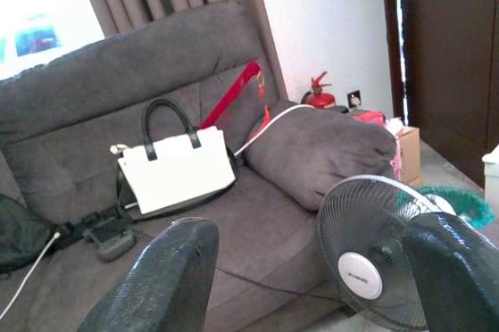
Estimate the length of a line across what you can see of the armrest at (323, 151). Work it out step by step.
Physical size ≈ 35.1 cm
Endpoints: (265, 178), (380, 127)
Size in pixels = sqrt((380 - 265)^2 + (178 - 127)^2) = 126 px
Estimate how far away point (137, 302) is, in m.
0.061
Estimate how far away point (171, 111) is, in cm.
114.1
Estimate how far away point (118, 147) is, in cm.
100.6
